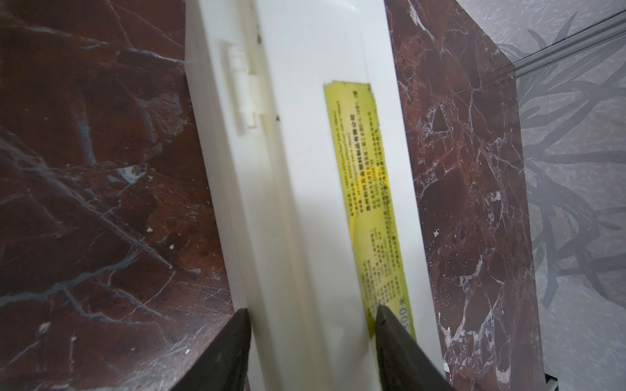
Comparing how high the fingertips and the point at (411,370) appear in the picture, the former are higher.
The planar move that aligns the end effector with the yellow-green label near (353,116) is 2 cm right and 7 cm up.
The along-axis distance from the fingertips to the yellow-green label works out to 4 cm.
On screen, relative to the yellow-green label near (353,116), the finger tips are lower.
